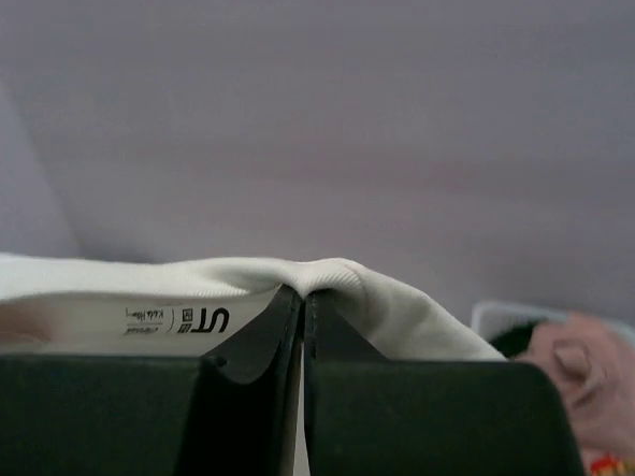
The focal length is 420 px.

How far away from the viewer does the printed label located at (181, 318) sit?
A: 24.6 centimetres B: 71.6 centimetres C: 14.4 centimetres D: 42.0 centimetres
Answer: C
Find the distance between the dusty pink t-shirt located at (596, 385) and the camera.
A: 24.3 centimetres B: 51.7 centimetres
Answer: B
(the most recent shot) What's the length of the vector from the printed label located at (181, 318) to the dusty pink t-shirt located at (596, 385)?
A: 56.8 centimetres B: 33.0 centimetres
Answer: A
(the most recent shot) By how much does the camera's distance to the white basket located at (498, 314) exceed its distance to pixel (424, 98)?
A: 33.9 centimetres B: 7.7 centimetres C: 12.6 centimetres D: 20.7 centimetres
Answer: C
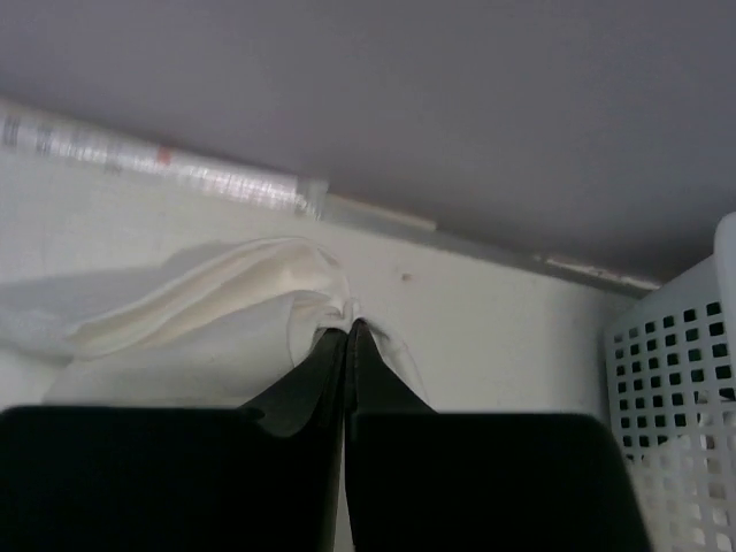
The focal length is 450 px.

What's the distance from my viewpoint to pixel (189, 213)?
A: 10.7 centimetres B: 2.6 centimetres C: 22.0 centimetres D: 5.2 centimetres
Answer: C
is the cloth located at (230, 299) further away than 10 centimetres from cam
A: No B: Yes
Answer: B
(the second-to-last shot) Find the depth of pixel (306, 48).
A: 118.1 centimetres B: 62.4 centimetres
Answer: B
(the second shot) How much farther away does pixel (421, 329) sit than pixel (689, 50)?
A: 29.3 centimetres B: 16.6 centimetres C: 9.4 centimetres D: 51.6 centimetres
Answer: C
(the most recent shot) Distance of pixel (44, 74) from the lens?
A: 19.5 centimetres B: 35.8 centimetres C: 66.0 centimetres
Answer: A
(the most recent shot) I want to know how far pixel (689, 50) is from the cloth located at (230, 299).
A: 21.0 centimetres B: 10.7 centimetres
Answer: A
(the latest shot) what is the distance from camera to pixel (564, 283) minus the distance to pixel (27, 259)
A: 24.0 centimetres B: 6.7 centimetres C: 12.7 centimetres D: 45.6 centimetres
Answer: C
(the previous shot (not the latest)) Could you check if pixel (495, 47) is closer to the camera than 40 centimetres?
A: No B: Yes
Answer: A
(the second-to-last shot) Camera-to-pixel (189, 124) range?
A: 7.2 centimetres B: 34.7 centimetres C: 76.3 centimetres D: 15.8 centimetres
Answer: C
